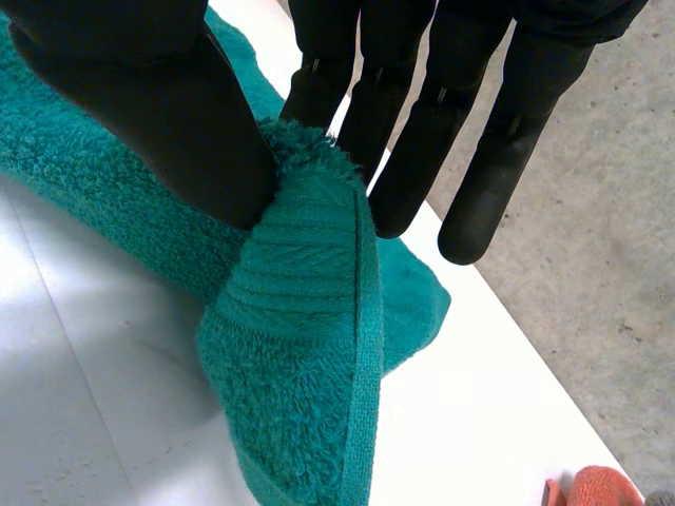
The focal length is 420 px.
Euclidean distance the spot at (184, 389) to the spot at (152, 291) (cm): 4.3
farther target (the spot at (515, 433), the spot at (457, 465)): spot at (515, 433)
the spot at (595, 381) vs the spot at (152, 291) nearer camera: spot at (152, 291)
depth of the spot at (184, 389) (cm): 16.1
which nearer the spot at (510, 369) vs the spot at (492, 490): spot at (492, 490)
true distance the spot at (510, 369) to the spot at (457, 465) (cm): 18.8
